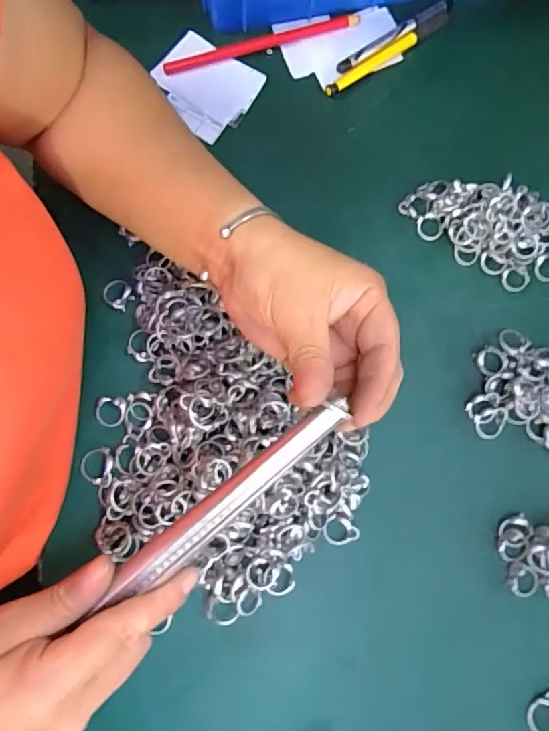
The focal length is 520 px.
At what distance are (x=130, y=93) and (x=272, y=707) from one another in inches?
15.94

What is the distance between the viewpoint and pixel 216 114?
0.403m

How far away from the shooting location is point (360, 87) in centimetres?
41.2

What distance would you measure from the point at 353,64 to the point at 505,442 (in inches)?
12.63

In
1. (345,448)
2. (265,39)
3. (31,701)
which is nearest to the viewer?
(31,701)

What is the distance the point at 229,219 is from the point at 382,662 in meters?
0.310

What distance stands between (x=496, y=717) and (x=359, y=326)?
292mm

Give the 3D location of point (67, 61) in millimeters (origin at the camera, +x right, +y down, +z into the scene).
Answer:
(-119, -174, 286)

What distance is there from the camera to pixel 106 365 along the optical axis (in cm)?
37.8

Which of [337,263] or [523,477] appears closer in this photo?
[337,263]

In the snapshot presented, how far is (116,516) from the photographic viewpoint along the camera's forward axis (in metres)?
0.352

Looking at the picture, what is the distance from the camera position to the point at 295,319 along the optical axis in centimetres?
24.7

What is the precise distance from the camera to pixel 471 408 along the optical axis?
1.243 ft

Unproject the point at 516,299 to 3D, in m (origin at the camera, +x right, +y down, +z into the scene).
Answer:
(0.186, -0.051, 0.395)

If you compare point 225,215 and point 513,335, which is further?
point 513,335

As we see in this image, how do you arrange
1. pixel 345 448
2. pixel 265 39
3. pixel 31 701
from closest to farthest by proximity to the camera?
1. pixel 31 701
2. pixel 345 448
3. pixel 265 39

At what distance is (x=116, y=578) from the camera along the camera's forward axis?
0.873 ft

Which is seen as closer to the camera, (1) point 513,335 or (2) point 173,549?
(2) point 173,549

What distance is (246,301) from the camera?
26.3cm

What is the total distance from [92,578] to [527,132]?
45.8 centimetres

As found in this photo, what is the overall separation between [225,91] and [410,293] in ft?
0.721

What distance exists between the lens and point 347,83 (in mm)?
411

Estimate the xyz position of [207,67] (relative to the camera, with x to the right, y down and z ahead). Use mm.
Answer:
(-54, -243, 407)
